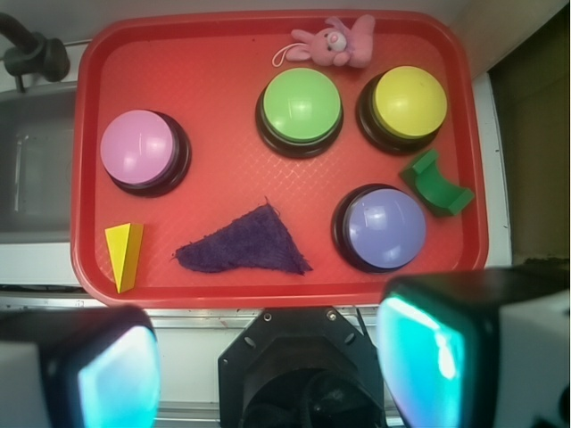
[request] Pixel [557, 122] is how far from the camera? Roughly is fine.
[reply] 256 millimetres
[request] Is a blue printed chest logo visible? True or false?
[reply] false
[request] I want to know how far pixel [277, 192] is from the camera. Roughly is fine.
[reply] 298 millimetres
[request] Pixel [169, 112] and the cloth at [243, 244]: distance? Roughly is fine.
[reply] 158 millimetres
